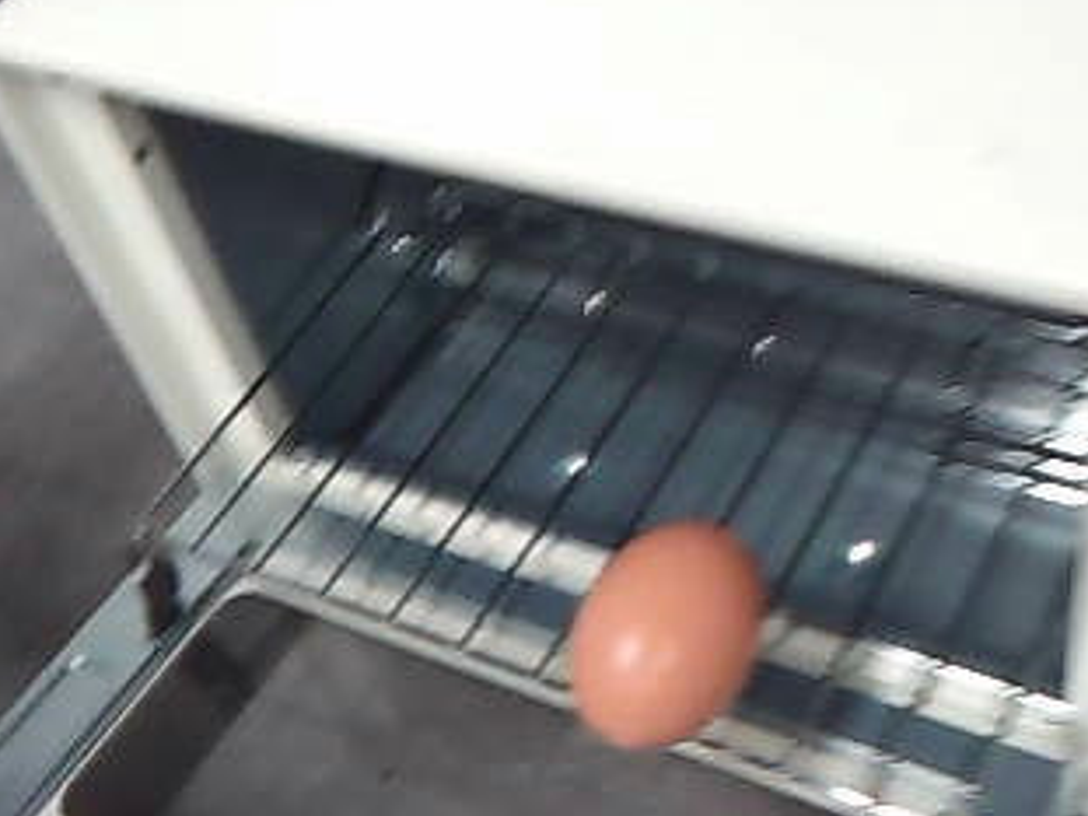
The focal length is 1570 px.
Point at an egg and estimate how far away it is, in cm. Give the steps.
Location: (666, 625)
Edges: (668, 527), (668, 744)
Apparent size = 744 - 527 = 217 px
Physical size ~ 5.5 cm
Distance from the camera = focal length * physical size / apparent size = 1570 * 5.5 / 217 = 39.8 cm
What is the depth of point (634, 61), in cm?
34.0
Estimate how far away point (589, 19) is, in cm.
35.3
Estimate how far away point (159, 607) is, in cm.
52.5
